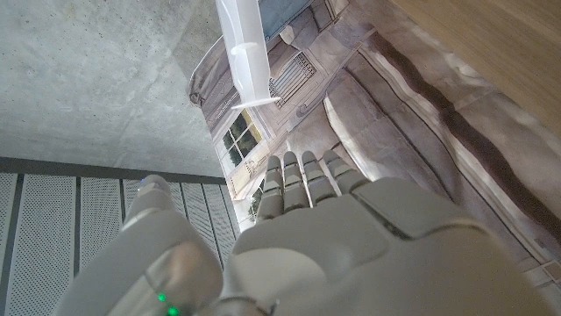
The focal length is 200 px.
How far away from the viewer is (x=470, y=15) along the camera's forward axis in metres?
0.349

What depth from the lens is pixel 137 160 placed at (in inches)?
51.80

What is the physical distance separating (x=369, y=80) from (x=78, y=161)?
151.9 centimetres

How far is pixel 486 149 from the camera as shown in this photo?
39.2 centimetres

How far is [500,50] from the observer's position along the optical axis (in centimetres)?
34.2

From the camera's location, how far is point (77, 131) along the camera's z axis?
98.3cm

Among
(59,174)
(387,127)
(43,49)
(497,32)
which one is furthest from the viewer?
(59,174)

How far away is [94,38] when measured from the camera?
2.383 feet

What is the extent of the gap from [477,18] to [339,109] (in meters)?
0.277

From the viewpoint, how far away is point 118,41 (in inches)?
30.12

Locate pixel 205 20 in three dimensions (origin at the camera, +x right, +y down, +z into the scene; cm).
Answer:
(-29.9, -55.2, 83.2)

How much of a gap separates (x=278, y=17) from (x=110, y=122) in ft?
3.174

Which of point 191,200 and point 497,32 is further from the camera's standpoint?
point 191,200

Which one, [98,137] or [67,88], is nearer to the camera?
[67,88]

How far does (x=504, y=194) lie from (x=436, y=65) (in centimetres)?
28.7

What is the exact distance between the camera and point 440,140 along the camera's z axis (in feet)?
1.388

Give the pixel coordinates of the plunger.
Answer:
[244,53]

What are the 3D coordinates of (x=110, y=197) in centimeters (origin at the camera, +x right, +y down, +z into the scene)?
(-98.7, 18.9, 116.6)
